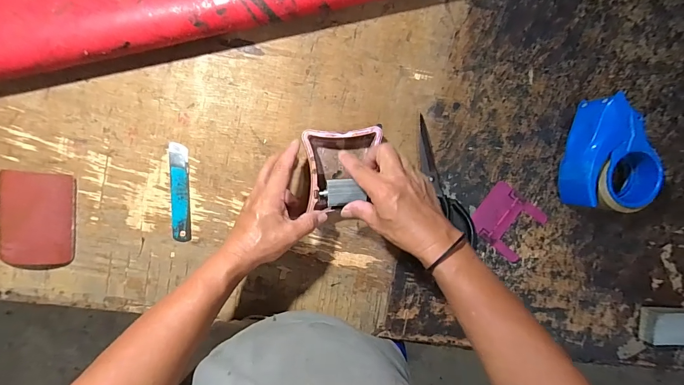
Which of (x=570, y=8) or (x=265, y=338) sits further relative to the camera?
(x=570, y=8)

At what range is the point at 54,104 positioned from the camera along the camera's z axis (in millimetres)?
441

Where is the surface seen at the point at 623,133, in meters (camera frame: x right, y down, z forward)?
(0.368, -0.077, 0.456)

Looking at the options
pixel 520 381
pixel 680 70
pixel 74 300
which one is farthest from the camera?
pixel 680 70

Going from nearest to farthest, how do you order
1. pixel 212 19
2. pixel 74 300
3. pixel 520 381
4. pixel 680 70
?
pixel 520 381 → pixel 212 19 → pixel 74 300 → pixel 680 70

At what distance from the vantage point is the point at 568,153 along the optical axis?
0.504 metres

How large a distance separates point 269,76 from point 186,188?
18.6cm

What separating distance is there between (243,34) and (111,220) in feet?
0.984

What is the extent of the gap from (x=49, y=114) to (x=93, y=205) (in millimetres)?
125

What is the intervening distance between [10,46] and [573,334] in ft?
2.734

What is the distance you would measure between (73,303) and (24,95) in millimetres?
272

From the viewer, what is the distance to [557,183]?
1.701 ft

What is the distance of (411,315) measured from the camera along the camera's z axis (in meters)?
0.514

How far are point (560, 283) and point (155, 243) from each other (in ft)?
1.942

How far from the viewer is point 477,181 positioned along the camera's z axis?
0.510 metres

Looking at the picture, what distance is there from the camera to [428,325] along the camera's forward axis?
51.8 cm

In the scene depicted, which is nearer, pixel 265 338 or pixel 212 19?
pixel 265 338

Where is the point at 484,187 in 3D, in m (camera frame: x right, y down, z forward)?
(0.210, -0.007, 0.512)

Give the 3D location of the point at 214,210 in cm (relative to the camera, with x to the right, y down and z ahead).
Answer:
(-17.3, 2.5, 47.5)

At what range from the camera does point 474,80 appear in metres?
0.497

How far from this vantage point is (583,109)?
0.497m

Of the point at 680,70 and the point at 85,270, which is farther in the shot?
the point at 680,70

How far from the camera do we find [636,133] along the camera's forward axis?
0.458 m
